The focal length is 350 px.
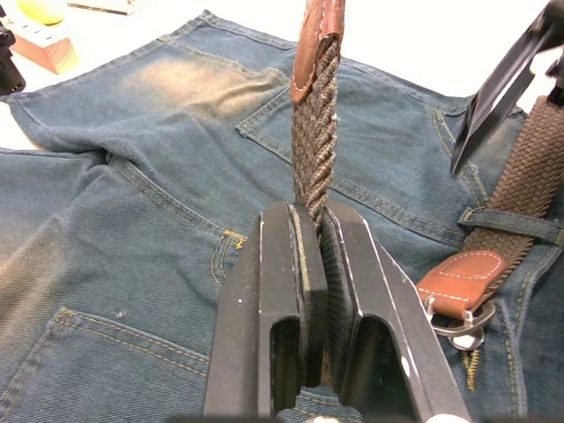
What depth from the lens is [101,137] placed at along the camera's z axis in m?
0.30

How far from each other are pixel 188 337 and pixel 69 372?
0.07 m

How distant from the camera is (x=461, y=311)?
0.17 m

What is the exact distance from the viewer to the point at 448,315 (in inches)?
7.02

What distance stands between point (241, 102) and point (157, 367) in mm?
252

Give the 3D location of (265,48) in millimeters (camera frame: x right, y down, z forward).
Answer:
(-16, -206, 436)

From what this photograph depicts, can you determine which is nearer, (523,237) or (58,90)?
(523,237)

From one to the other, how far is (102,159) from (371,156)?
9.07 inches

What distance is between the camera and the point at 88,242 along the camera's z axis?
244 mm

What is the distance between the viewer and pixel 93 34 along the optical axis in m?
0.50

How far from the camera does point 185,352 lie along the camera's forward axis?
0.650ft

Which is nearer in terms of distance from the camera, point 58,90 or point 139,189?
point 139,189

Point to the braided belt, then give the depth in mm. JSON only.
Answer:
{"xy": [310, 132], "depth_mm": 87}

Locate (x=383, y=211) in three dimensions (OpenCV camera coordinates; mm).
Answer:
(76, 1, 251)

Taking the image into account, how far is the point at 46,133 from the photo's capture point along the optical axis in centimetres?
33.2

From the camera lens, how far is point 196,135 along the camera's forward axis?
0.31 m

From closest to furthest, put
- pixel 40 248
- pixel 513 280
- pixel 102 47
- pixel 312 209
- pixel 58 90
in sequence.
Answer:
pixel 312 209 → pixel 513 280 → pixel 40 248 → pixel 58 90 → pixel 102 47

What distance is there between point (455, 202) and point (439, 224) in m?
0.03
